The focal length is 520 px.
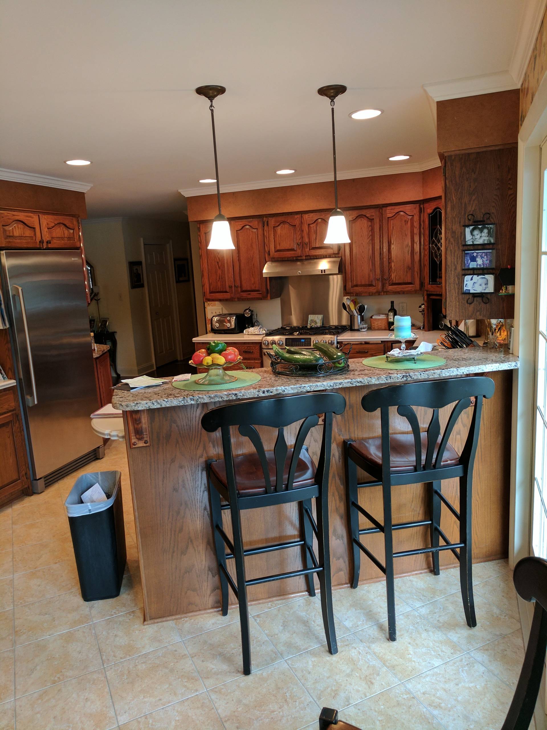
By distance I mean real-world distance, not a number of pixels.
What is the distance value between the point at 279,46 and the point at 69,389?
3.16 metres

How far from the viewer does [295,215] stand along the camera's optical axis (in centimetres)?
520

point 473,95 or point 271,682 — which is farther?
point 473,95

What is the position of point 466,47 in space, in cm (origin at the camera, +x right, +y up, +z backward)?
(78, 129, -209)

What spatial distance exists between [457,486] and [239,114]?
2.25 m

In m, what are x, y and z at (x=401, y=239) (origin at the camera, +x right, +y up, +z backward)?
(1.24, 1.21, -4.98)

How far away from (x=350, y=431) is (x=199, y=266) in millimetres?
4487

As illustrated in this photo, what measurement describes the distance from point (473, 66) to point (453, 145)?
15.8 inches

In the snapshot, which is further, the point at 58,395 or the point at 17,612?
the point at 58,395

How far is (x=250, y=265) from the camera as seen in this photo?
5.45 meters

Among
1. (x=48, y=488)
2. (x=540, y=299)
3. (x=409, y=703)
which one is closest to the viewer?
(x=409, y=703)

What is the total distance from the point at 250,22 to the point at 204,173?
275 cm

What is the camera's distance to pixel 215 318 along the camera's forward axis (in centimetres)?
571

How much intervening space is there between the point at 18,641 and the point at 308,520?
140 centimetres

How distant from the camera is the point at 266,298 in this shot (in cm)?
550

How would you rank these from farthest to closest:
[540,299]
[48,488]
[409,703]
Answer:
[48,488] → [540,299] → [409,703]

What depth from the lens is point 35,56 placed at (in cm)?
192

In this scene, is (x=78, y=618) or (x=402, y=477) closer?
(x=402, y=477)

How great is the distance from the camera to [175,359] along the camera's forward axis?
909 centimetres

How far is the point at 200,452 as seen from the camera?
2.33 meters

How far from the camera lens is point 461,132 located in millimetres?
2629

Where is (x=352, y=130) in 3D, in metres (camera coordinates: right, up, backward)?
(0.50, 1.49, -3.27)

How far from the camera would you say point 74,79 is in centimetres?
216
